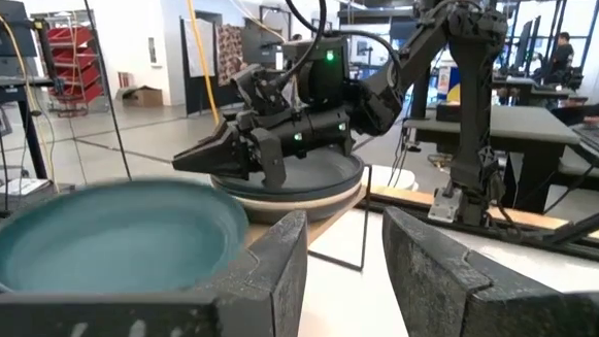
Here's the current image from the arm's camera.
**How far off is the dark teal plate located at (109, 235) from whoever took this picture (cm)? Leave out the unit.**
34.3

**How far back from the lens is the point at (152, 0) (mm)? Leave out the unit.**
5443

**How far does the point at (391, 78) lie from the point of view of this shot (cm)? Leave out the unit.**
42.8

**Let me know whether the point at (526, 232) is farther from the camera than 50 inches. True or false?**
False

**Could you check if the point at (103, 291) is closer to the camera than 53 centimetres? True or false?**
True

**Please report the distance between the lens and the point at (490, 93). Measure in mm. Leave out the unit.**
545

